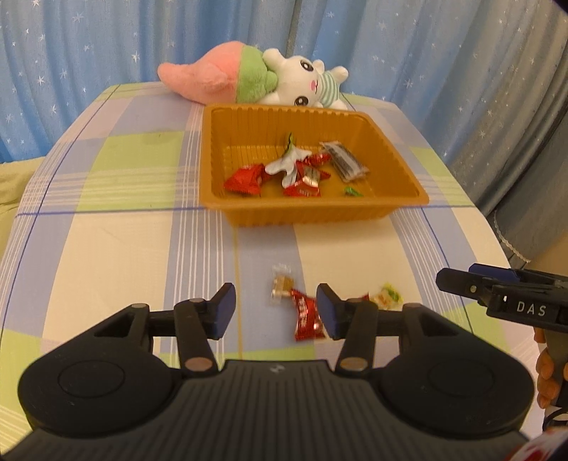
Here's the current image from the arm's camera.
(1) Farther one, the orange tray near (305, 216) or the red candy near (307, 314)?
Solution: orange tray
(2) Find the depth of the plush rabbit near (301, 83). [meters] A rough figure will do. Just the number.
Solution: 0.44
(3) how far away is pixel (285, 100) from the grey bar pack near (342, 160)
[meters] A rough figure will do. Just the number.
Solution: 0.17
